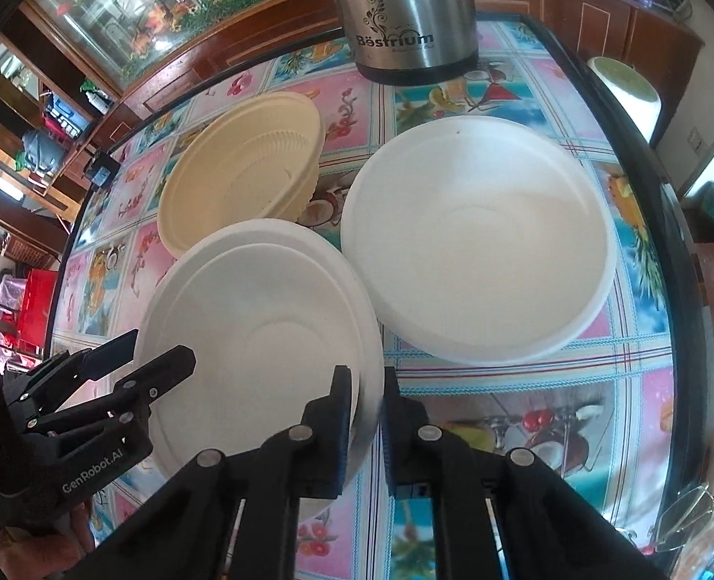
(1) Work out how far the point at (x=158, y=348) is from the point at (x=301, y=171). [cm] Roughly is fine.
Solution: approximately 13 cm
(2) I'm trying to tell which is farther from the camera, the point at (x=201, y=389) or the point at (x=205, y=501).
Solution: the point at (x=201, y=389)
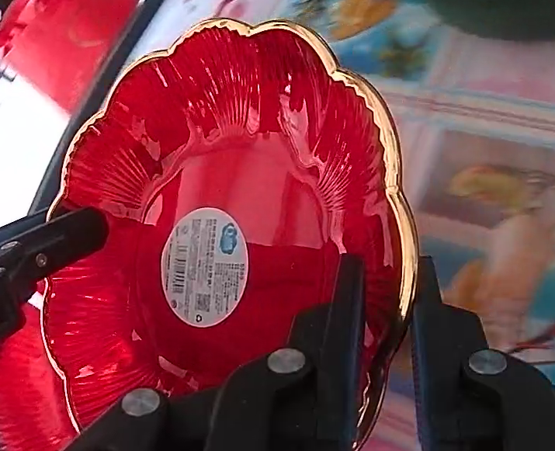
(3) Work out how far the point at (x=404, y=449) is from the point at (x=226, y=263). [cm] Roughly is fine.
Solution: approximately 11 cm
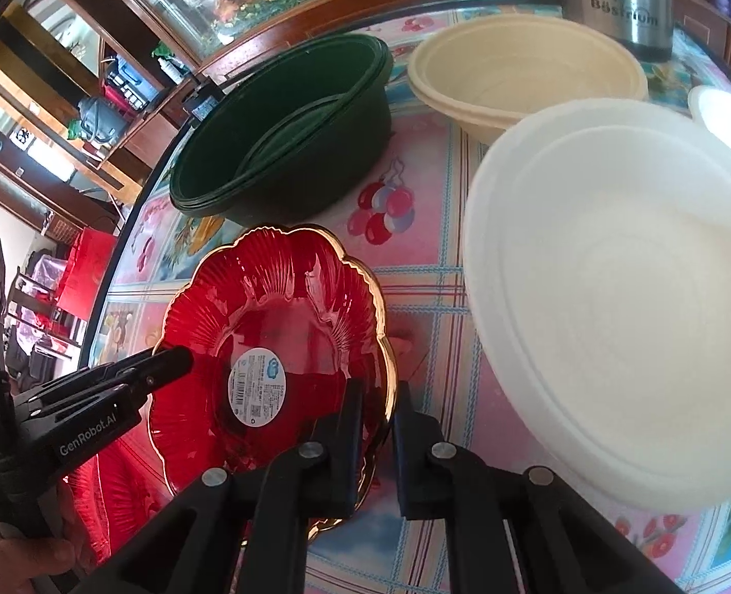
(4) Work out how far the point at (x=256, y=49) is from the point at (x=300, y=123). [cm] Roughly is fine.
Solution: approximately 106 cm
